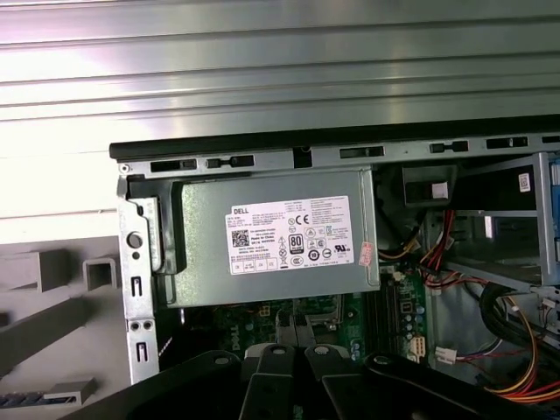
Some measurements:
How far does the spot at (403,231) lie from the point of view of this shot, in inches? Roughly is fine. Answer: about 15 in
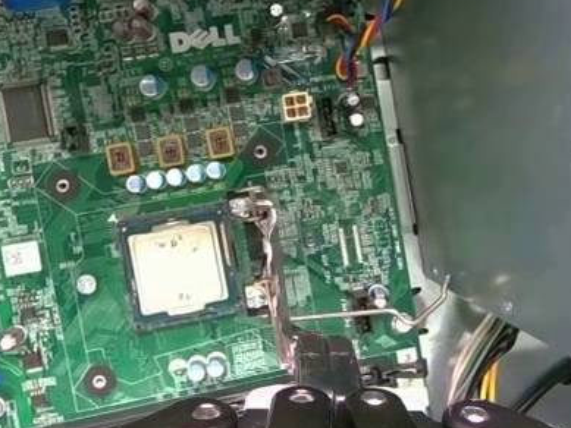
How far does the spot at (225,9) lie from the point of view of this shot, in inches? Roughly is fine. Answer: about 9 in
